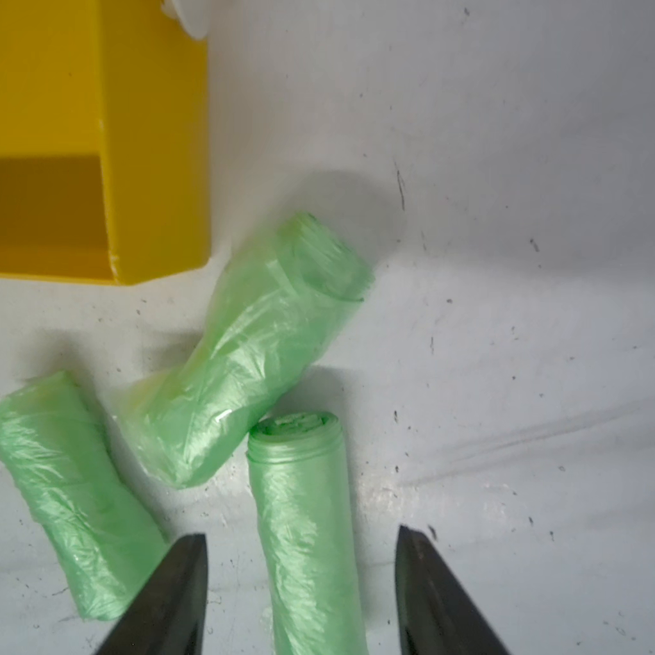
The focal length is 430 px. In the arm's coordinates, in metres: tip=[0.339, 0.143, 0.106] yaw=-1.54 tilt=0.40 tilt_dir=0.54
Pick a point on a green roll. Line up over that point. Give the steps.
Green roll: pixel (295, 447)
Where the gripper would land: (341, 431)
Gap right in the picture ≈ -0.015 m
Gap up in the picture ≈ -0.004 m
Picture right, in the arm's axes = (cos(yaw), sin(yaw)) = (cos(-1.54), sin(-1.54)) = (0.031, -1.000)
Picture up, in the arm's axes = (-sin(yaw), cos(yaw)) = (1.000, 0.031)
Move = gap right * picture right + gap up * picture up = -0.015 * (0.031, -1.000) + (-0.004) * (1.000, 0.031) = (-0.004, 0.015) m
Target = tip + move = (0.339, 0.143) + (-0.004, 0.015) = (0.335, 0.158) m
Distance to move = sqrt((-0.004)^2 + 0.015^2) = 0.016 m
Lined up to begin with (within 0.02 m)? 0.016 < 0.02, so yes
